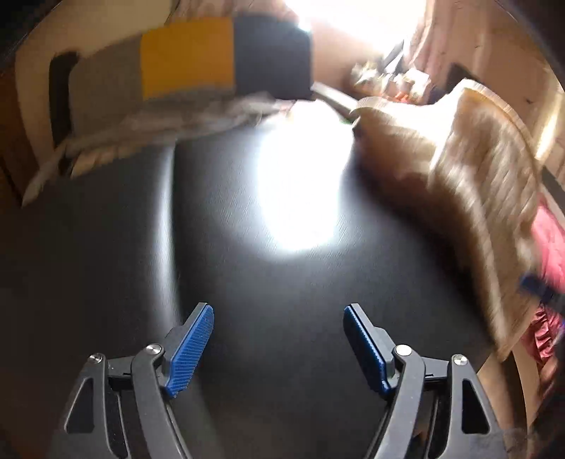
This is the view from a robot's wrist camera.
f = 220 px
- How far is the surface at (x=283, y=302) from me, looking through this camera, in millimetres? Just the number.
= 196
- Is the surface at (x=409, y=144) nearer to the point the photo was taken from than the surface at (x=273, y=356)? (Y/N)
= N
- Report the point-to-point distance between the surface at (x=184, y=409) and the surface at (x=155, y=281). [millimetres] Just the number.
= 126
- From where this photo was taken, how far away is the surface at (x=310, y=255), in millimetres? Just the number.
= 229
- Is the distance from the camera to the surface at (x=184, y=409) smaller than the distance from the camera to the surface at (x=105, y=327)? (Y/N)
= Y
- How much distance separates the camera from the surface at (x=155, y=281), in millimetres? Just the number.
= 190
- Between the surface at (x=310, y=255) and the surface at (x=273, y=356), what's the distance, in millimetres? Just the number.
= 110
